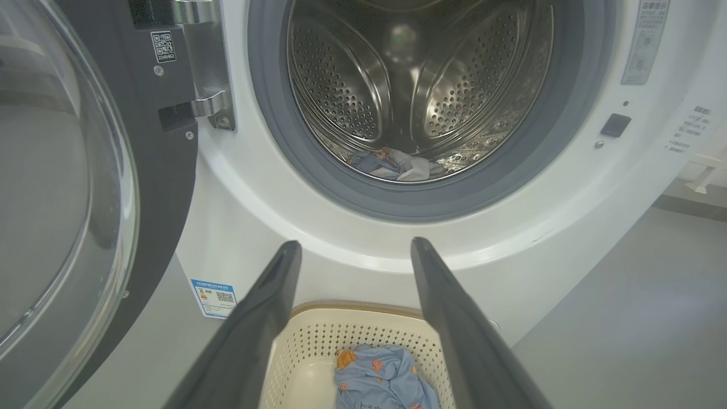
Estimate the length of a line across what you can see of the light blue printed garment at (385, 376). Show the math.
Physical span ≈ 13.0 cm
Endpoints: (334, 376), (418, 376)
Span in the image = 418 - 334 = 84 px
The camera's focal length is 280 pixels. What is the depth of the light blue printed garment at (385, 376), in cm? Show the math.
Distance = focal length * physical span / span in the image = 280 * 13.0 / 84 = 43.3 cm
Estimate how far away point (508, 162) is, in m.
0.317
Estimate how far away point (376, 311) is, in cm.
42.9
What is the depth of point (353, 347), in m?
0.467
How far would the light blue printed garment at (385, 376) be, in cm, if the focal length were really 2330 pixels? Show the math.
Distance = focal length * physical span / span in the image = 2330 * 13.0 / 84 = 360.6 cm
